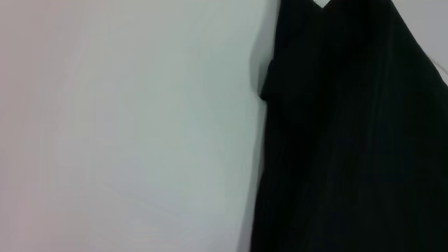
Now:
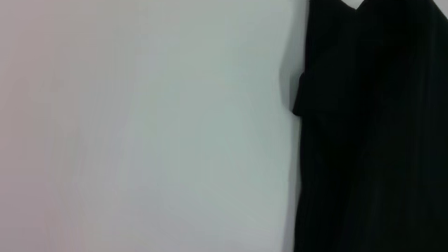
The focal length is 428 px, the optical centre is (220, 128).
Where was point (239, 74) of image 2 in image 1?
[212, 54]
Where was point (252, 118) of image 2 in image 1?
[222, 97]
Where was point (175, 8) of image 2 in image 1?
out of view
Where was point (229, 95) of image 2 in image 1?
[202, 73]
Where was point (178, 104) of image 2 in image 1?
[153, 76]
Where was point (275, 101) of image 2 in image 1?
[244, 84]
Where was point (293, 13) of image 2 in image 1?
[265, 4]
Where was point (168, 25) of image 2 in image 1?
[147, 0]
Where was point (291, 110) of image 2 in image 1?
[259, 95]
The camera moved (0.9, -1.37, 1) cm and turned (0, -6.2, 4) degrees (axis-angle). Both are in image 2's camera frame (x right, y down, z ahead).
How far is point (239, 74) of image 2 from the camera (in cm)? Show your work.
Same point in image 1: (212, 54)
Lens distortion: small
With the camera's turn undone = (212, 54) rotated by (0, 6.2, -4) degrees = (253, 53)
Parallax in y = 53 - 74 = -21 px
Pixels from centre = 53 - 128 = -75 px
Depth = (focal length * move down - pixels from centre * move ahead) / parallax = (428 * (-1.37) - (-75) * 1) / (-21) = (-586.36 - (-75)) / (-21) = -511.36 / (-21) = 24.4 cm
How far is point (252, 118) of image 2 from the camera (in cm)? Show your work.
Same point in image 1: (222, 97)
Lens distortion: small
With the camera's turn undone = (222, 97) rotated by (0, 6.2, -4) degrees = (266, 95)
Parallax in y = 95 - 118 = -23 px
Pixels from centre = 95 - 128 = -33 px
Depth = (focal length * move down - pixels from centre * move ahead) / parallax = (428 * (-1.37) - (-33) * 1) / (-23) = (-586.36 - (-33)) / (-23) = -553.36 / (-23) = 24.1 cm
